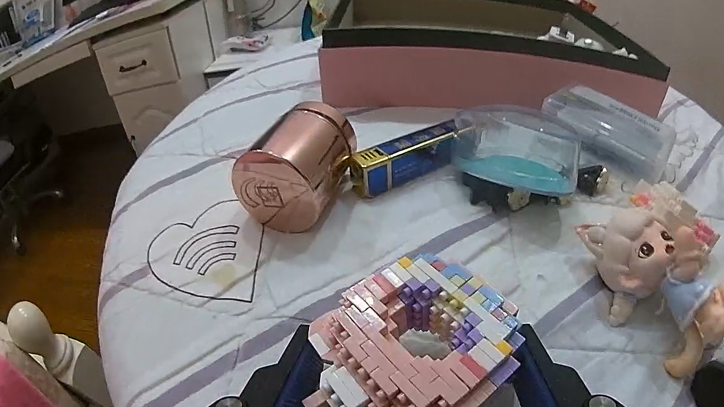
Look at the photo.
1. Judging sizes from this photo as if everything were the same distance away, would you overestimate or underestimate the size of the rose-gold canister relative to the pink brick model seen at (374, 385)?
underestimate
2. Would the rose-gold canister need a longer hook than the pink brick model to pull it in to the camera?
yes
